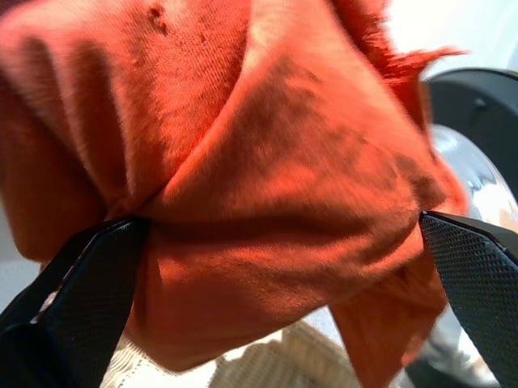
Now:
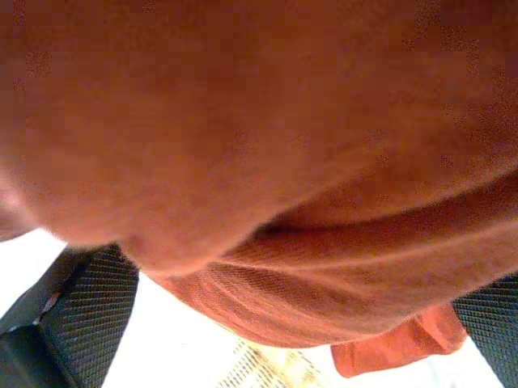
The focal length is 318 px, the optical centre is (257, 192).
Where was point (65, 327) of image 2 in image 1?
on the gripper
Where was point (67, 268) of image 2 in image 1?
on the gripper
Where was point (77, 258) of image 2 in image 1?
on the gripper
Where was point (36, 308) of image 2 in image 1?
on the gripper
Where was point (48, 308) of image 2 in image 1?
on the gripper
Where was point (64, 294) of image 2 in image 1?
on the gripper
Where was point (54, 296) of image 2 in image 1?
on the gripper
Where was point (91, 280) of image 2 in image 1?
on the gripper
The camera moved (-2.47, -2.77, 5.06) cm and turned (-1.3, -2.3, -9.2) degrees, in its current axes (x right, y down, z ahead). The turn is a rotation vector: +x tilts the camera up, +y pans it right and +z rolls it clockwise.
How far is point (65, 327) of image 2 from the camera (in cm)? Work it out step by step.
Same point in image 1: it moves with the camera, so can't triangulate
Depth ≈ 6.1 cm
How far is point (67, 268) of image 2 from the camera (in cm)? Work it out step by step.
Same point in image 1: it moves with the camera, so can't triangulate
Depth ≈ 6.8 cm
